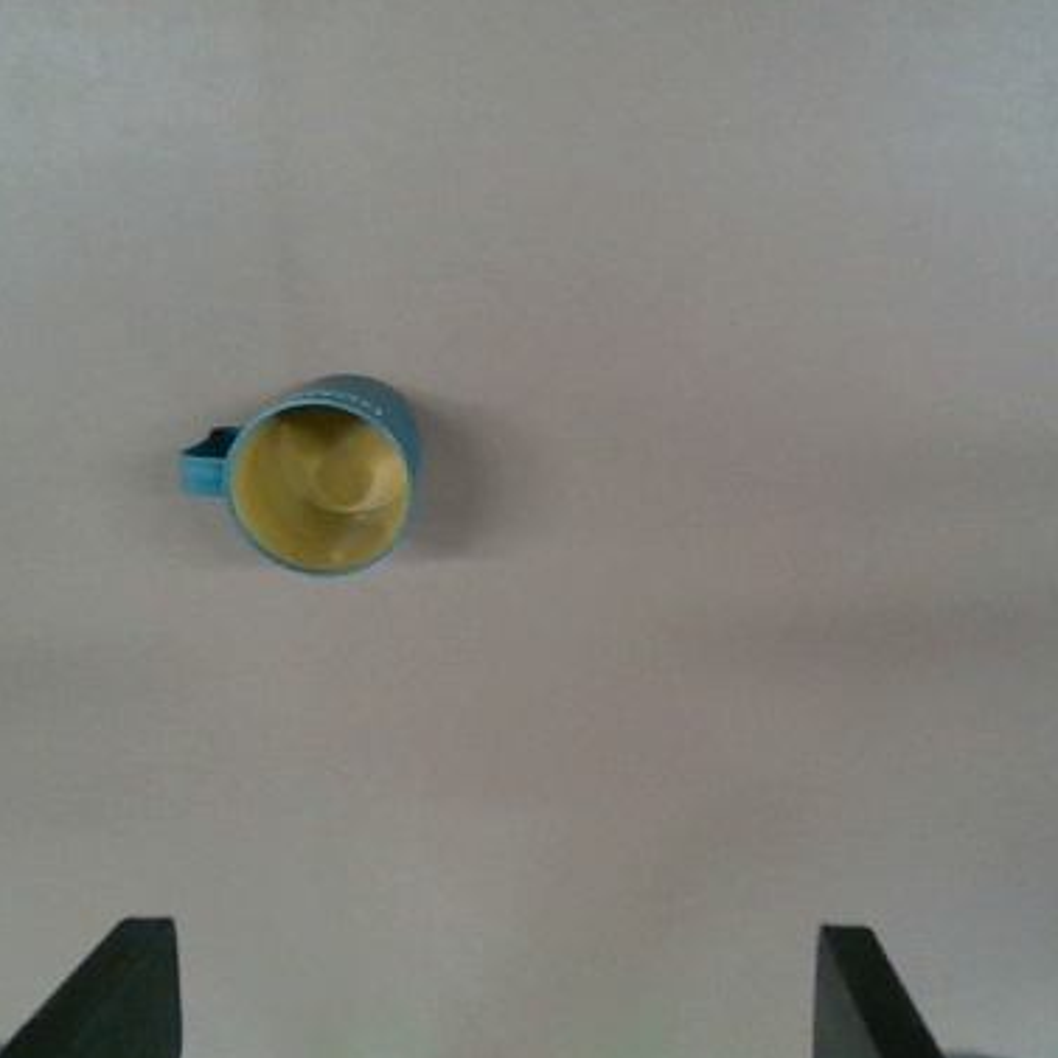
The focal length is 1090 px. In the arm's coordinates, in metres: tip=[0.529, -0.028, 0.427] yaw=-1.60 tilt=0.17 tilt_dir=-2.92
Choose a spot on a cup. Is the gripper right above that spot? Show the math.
Cup: at (312, 478)
Spot straight below the gripper: (516, 444)
Error right in the picture ≈ -0.108 m
Error up in the picture ≈ -0.014 m
Picture right, in the arm's axes = (cos(yaw), sin(yaw)) = (cos(-1.60), sin(-1.60)) = (-0.029, -1.000)
Picture up, in the arm's axes = (-sin(yaw), cos(yaw)) = (1.000, -0.029)
Move = error right × picture right + error up × picture up = -0.108 × (-0.029, -1.000) + (-0.014) × (1.000, -0.029) = (-0.011, 0.108) m
Target = tip + move = (0.529, -0.028) + (-0.011, 0.108) = (0.518, 0.080) m
Distance to move = √((-0.011)² + 0.108²) = 0.109 m
Lined up (within 0.02 m)? 0.109 ≥ 0.02, so no
